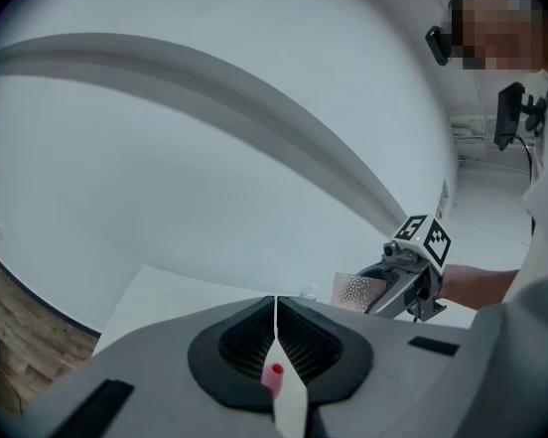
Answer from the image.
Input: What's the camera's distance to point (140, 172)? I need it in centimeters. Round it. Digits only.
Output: 43
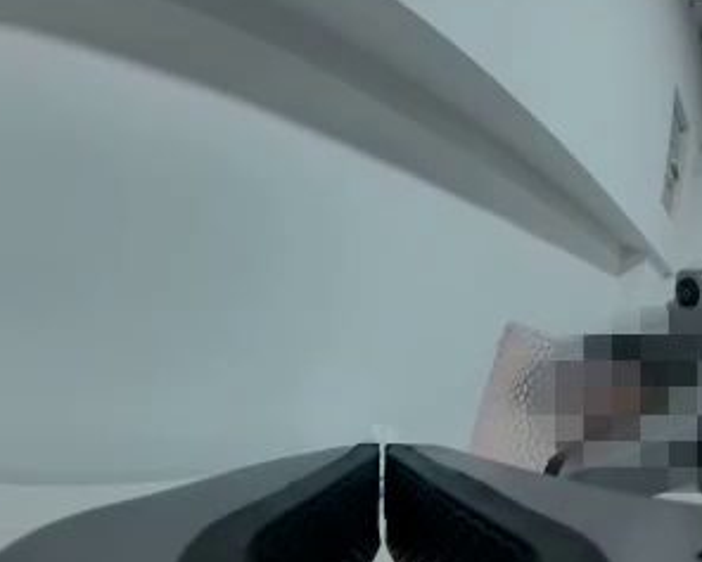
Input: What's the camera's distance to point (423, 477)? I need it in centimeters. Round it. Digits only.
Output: 9
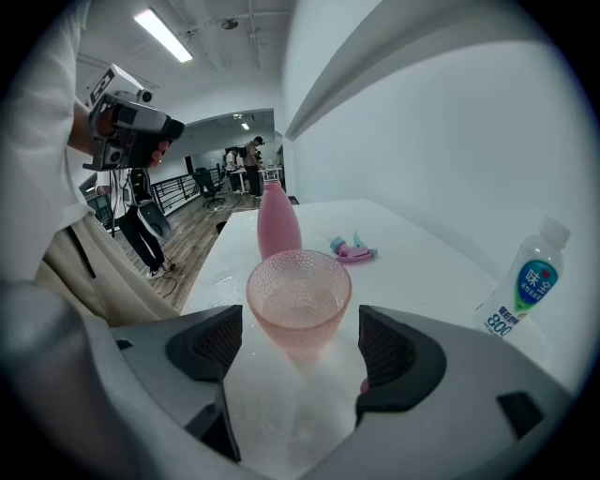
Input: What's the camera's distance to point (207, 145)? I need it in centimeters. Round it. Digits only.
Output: 391
